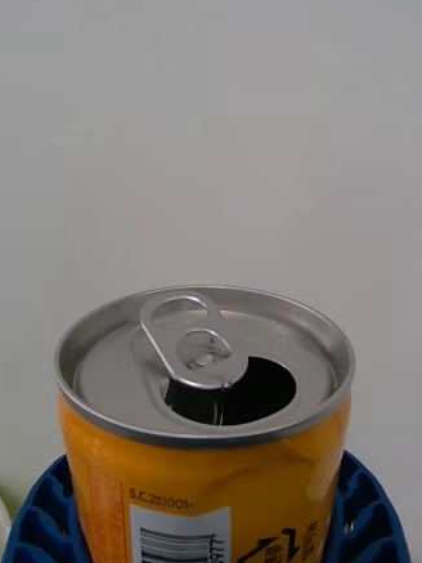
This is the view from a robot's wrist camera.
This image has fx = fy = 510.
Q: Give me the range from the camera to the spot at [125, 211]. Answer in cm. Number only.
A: 21.2
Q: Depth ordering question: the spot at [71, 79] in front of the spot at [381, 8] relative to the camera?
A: No
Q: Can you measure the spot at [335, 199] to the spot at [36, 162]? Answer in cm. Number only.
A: 12.5
